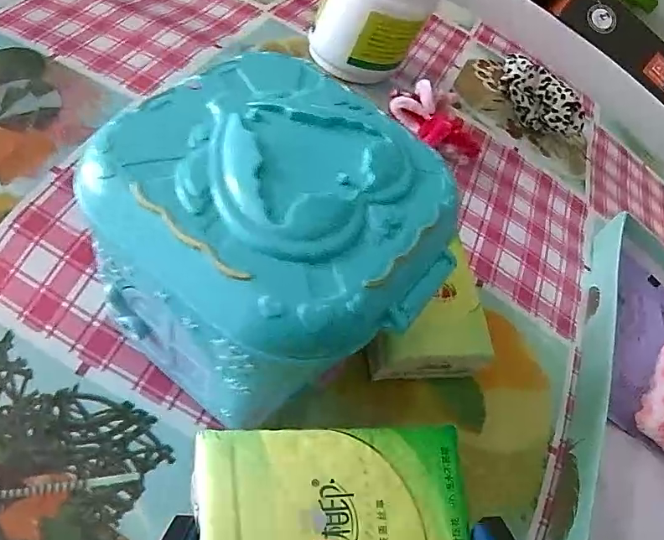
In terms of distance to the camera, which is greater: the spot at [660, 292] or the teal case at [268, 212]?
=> spot at [660, 292]
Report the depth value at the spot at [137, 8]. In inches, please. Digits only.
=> 10.5
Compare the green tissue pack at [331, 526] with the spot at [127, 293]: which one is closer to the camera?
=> green tissue pack at [331, 526]
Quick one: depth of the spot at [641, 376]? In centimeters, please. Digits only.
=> 21.8
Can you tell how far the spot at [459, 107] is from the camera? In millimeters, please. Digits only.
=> 319
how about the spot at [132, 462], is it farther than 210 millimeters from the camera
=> No.
